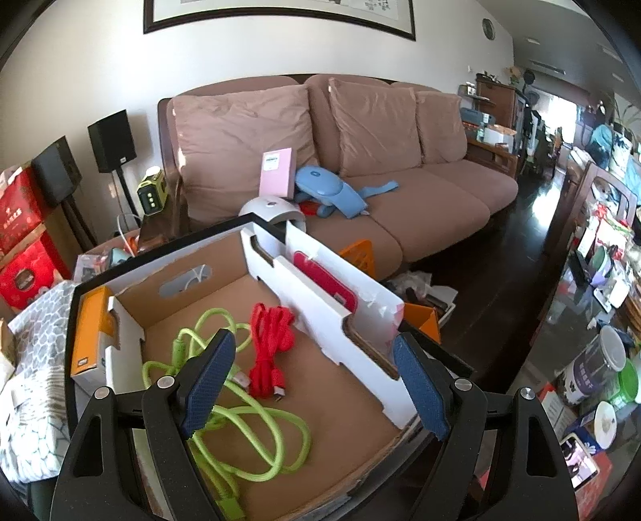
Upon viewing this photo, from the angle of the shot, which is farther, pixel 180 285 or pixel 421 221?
pixel 421 221

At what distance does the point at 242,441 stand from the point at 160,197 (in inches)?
23.35

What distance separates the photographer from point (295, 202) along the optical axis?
84.7cm

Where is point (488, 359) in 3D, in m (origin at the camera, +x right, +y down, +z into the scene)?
(0.726, 0.387, 0.783)

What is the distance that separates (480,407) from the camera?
0.055 meters

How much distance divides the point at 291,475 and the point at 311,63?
1487 millimetres

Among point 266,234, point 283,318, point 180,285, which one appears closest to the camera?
point 283,318

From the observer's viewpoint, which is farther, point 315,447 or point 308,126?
point 308,126

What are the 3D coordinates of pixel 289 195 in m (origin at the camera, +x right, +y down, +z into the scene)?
(-0.079, -0.229, 0.779)

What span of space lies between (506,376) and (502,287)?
56.7cm

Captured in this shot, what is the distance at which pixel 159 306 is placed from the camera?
246mm

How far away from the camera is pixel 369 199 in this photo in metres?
0.865

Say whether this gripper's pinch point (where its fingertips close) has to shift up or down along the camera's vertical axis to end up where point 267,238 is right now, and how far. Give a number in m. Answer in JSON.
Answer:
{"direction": "up", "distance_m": 0.072}

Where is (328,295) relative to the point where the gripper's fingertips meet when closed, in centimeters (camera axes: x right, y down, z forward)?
(1.0, -1.5, 5.0)

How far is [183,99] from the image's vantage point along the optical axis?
67.8 centimetres

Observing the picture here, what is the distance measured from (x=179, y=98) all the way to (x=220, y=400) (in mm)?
1000

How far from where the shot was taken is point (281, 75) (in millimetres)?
882

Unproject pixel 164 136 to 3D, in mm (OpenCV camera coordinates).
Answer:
(-648, -563, 819)

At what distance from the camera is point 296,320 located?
0.767ft

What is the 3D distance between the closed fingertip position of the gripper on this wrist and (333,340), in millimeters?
59

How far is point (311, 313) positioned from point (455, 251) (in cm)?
138.8

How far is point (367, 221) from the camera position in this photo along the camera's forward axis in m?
0.793

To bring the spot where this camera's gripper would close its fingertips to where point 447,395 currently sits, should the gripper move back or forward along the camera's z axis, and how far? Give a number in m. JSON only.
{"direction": "back", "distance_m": 0.064}

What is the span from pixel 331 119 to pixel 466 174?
855 millimetres

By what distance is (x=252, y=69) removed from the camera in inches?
34.47

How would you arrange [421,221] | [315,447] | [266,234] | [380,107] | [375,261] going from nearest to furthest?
[315,447] → [266,234] → [375,261] → [421,221] → [380,107]

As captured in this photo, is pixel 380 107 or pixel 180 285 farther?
pixel 380 107
